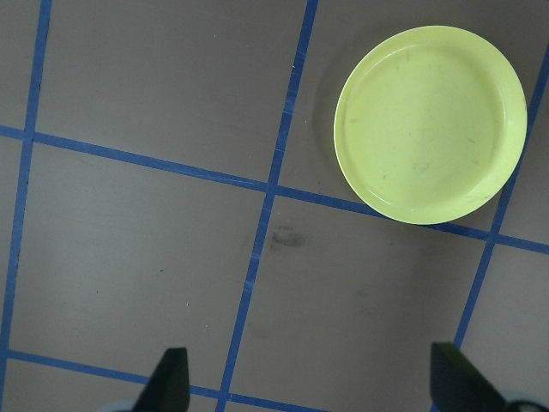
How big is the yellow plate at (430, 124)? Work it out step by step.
Actual span ≈ 18.6 cm
Edges: (430, 26), (430, 223)
Span in the image = 223 - 26 = 197 px
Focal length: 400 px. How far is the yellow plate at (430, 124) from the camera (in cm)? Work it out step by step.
Depth = focal length × actual span / span in the image = 400 × 18.6 / 197 = 37.8 cm
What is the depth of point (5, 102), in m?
0.383
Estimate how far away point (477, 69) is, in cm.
37.7
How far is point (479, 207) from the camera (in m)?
0.394
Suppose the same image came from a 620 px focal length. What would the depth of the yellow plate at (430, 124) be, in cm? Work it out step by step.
Depth = focal length × actual span / span in the image = 620 × 18.6 / 197 = 58.5 cm
